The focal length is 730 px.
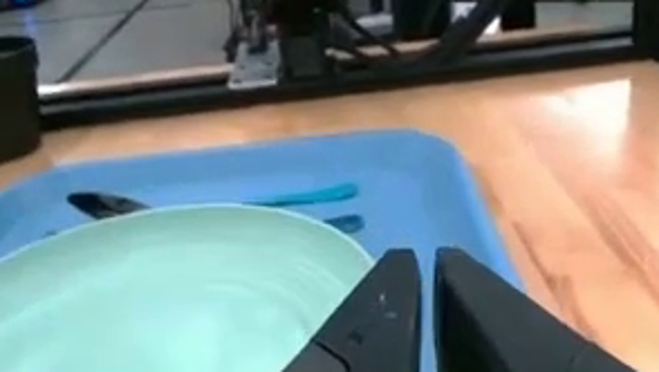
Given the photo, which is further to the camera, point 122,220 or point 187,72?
point 187,72

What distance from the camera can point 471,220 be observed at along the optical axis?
0.43m

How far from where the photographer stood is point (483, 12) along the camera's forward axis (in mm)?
716

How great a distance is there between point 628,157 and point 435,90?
0.763 feet

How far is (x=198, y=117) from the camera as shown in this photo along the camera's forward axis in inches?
28.65

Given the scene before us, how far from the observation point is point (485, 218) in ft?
1.39

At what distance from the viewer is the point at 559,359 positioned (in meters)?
0.07

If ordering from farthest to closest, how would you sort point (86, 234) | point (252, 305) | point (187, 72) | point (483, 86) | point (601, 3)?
point (601, 3)
point (187, 72)
point (483, 86)
point (86, 234)
point (252, 305)

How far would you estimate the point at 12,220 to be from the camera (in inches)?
21.13

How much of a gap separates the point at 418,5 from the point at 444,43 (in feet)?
1.07

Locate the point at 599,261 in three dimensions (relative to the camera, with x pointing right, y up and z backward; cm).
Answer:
(15.5, -4.3, -41.3)

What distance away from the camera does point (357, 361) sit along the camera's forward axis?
7.1cm

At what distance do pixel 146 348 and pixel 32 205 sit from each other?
228mm

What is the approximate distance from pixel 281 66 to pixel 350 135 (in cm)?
20.5

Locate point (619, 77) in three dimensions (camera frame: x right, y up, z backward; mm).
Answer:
(285, 107, -699)

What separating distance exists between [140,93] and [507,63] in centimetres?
39.1

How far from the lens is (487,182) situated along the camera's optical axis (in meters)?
0.52

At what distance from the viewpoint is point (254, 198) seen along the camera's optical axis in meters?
0.54

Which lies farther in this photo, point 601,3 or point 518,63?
point 601,3

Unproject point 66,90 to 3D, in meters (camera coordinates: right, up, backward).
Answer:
(-0.294, 0.107, -0.817)

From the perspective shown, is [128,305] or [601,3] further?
[601,3]

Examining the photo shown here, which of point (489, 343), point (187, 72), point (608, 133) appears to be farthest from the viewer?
point (187, 72)

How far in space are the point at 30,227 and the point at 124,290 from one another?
146 millimetres
